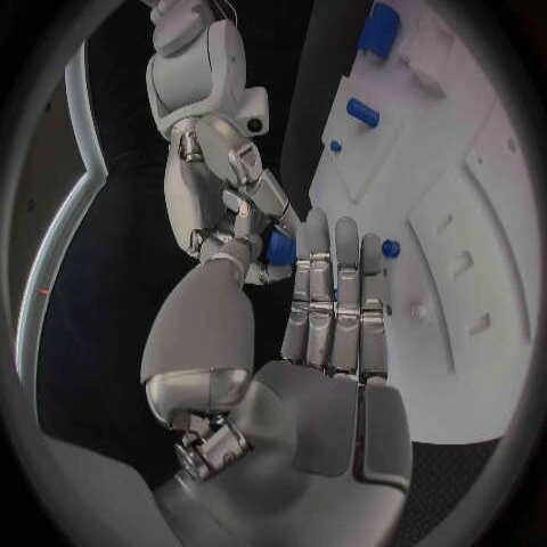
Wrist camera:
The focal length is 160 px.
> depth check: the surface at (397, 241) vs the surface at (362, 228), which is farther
the surface at (362, 228)
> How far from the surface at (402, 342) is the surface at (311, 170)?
36.0 cm
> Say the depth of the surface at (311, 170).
35.7 cm
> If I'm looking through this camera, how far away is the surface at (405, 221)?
11.7 cm
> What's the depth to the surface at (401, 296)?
12.3 cm
